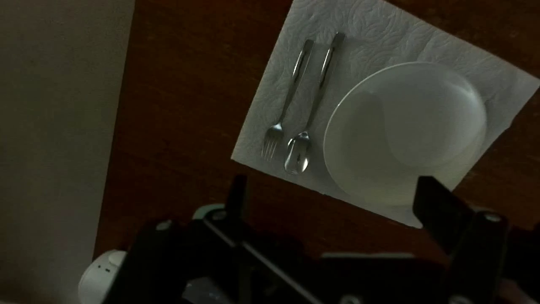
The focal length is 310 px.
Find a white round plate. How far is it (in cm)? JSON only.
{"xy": [405, 131], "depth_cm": 45.2}
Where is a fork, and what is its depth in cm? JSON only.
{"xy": [274, 137], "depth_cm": 45.2}
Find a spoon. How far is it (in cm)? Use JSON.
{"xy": [297, 153], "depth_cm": 46.2}
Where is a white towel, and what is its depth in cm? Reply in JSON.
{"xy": [371, 33], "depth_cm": 39.1}
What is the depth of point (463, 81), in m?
0.41
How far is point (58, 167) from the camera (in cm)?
138.1
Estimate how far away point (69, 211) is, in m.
1.50
